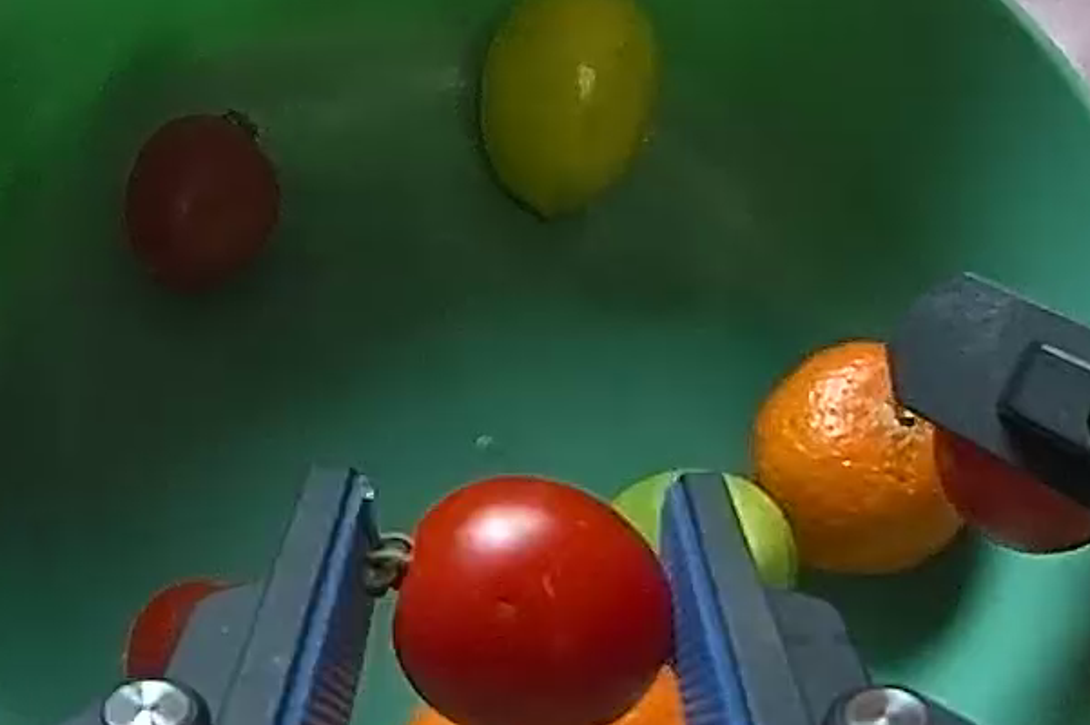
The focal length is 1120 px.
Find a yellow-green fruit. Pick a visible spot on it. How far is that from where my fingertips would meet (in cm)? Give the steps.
Where the fingertips would meet: at (528, 516), depth ~ 13.1 cm
Yellow-green fruit: at (572, 66), depth ~ 21.2 cm
Ahead = object depth - fingertip depth = 21.2 - 13.1 = 8.1 cm
Right of the fingertips ~ 0.8 cm
Down from the fingertips ~ -6.6 cm
Total distance = sqrt(ahead**2 + right**2 + down**2) = sqrt(8.1**2 + 0.8**2 + (-6.6)**2) = 10.5 cm
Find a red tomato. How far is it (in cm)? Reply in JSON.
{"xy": [530, 606], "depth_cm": 9.9}
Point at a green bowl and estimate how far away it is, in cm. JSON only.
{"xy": [17, 434], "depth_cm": 16.4}
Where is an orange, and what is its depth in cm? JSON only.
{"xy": [844, 459], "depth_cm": 18.0}
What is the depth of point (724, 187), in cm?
23.3
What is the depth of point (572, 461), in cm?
20.1
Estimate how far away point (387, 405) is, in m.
0.20
